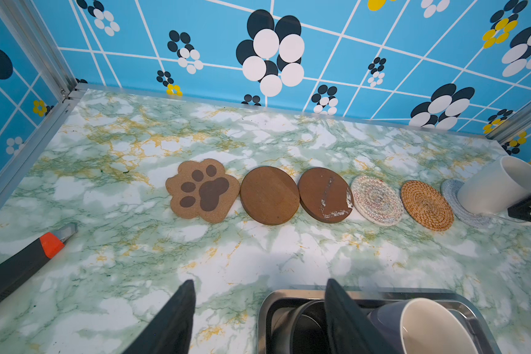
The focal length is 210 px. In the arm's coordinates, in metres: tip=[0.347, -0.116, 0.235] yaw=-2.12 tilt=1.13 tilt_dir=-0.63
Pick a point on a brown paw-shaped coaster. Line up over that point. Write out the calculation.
Brown paw-shaped coaster: pixel (204, 191)
Spot straight below the gripper: (227, 324)
Offset right in the picture ≈ -0.056 m
Offset up in the picture ≈ 0.179 m
Picture right, in the arm's axes = (cos(yaw), sin(yaw)) = (cos(-2.12), sin(-2.12)) = (-0.522, -0.853)
Picture up, in the arm's axes = (-sin(yaw), cos(yaw)) = (0.853, -0.522)
Move = offset right × picture right + offset up × picture up = -0.056 × (-0.522, -0.853) + 0.179 × (0.853, -0.522) = (0.182, -0.046) m
Target = tip + move = (0.347, -0.116) + (0.182, -0.046) = (0.529, -0.162) m
Length of the move = √(0.182² + (-0.046)²) = 0.188 m
Lined up before moving (within 0.02 m)? 0.188 ≥ 0.02, so no
